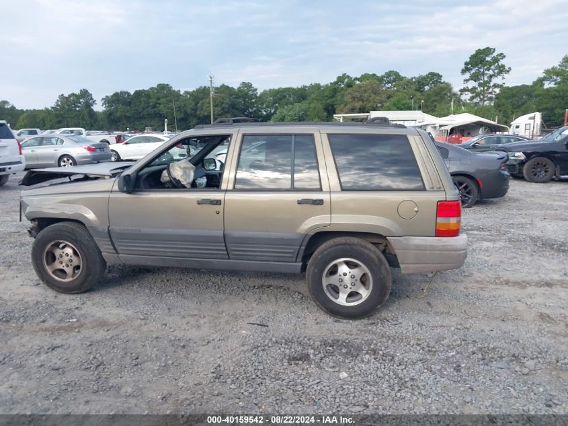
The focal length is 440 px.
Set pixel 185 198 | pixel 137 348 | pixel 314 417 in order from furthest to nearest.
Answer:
pixel 185 198, pixel 137 348, pixel 314 417

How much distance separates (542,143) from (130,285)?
12213 millimetres

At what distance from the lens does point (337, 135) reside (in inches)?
163

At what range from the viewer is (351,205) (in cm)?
395

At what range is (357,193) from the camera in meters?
3.96

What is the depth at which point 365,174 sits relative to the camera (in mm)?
4020

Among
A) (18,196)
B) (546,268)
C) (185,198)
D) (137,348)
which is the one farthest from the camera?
(18,196)

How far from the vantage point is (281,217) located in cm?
405

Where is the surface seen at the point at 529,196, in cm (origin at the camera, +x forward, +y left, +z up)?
(1095, -605, 41)

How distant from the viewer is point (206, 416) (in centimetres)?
278

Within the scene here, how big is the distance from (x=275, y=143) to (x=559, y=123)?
8127 cm

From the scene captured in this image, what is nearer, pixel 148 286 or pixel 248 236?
pixel 248 236

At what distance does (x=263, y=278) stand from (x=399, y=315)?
1.65 metres

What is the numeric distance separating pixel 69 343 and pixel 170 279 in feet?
5.12

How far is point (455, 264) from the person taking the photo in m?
3.96

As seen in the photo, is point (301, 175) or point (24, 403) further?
point (301, 175)

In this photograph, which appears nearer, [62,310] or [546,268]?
[62,310]

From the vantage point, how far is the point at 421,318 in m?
4.18

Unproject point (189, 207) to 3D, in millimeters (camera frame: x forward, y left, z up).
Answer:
(4254, 902, 52)

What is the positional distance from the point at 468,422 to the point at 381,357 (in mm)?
851

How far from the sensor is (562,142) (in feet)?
40.3

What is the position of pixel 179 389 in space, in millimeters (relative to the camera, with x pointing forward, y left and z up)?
(3066, 724, -1221)

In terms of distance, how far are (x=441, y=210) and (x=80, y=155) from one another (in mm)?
14975
